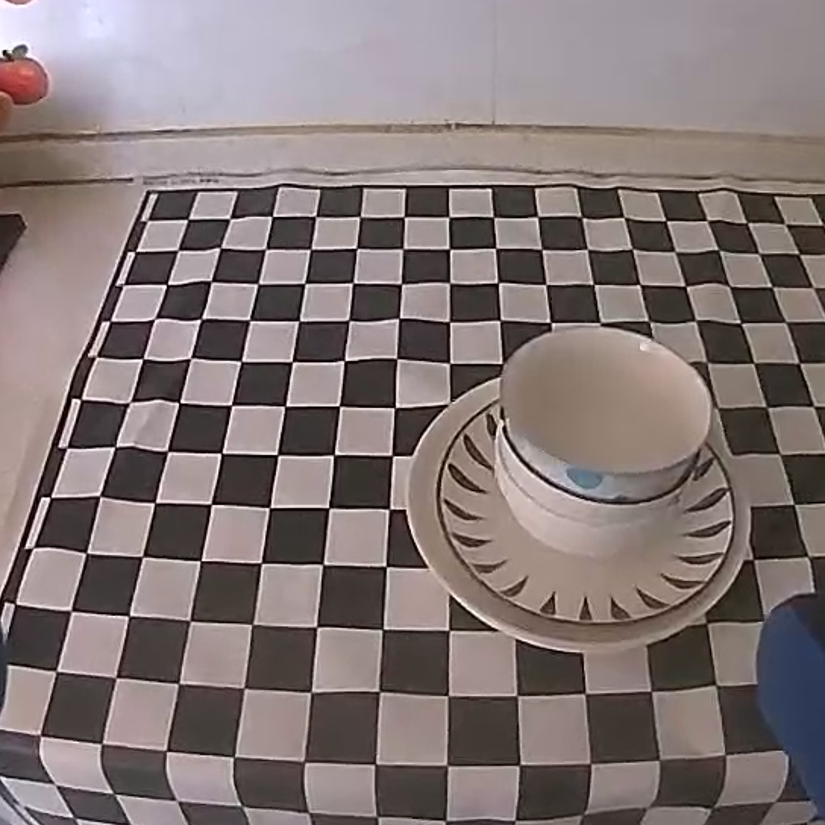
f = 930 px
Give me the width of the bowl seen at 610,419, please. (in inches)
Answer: Just about 4.7 inches.
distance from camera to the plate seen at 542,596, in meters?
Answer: Approximately 0.521 meters.
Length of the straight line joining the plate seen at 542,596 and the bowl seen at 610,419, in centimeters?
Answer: Around 11.1 centimeters.
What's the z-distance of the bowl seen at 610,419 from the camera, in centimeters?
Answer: Maybe 50.9 centimeters.
